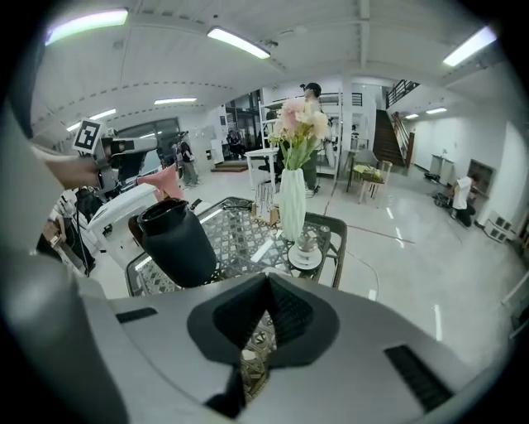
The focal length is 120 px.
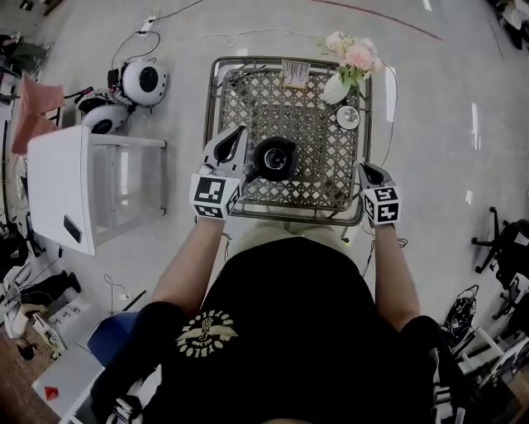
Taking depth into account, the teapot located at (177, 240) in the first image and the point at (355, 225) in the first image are 1.6 meters apart.
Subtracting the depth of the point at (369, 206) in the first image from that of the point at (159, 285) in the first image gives -1.3 meters.
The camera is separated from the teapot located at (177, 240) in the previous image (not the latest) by 0.2 meters.
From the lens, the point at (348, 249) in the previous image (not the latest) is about 1.0 meters away.
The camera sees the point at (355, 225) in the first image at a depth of 1.3 meters.
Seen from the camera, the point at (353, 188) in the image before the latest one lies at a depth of 2.2 meters.
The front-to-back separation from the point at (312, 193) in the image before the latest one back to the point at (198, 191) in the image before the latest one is 0.9 meters.
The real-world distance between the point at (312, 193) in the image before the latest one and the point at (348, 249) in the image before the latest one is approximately 1.3 meters.
